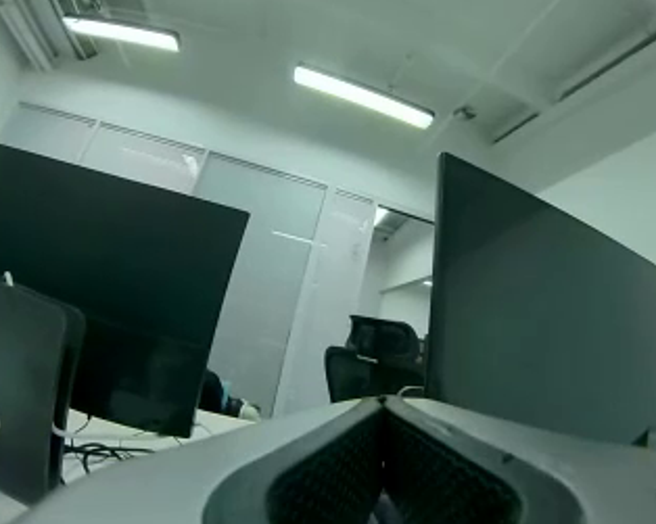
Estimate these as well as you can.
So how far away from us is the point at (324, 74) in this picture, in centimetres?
In camera coordinates, the point at (324, 74) has a depth of 212.7 cm.

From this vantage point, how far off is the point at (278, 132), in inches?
The depth of the point at (278, 132) is 114.5 in.

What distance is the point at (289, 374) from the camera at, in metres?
The estimated depth of the point at (289, 374) from the camera is 2.581 m.

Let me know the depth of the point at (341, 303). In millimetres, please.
The estimated depth of the point at (341, 303) from the camera is 2755 mm.

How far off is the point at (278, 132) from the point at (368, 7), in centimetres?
As the crow flies, the point at (368, 7) to the point at (278, 132) is 138.7 cm.

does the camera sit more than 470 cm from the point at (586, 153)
no

